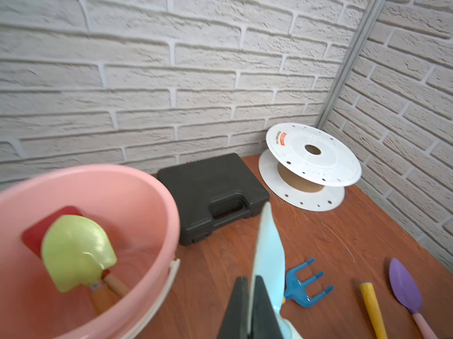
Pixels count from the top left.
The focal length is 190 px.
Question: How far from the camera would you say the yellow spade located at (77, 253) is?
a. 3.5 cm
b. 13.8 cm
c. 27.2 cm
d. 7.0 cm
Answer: c

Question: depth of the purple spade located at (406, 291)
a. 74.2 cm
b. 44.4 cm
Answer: b

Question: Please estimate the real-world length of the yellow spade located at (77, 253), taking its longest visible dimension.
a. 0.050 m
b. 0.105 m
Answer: b

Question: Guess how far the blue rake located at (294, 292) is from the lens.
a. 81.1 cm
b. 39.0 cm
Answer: b

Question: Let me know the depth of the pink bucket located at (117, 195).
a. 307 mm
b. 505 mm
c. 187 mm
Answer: a

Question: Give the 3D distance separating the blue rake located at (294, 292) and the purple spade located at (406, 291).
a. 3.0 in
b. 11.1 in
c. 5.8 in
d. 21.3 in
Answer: b

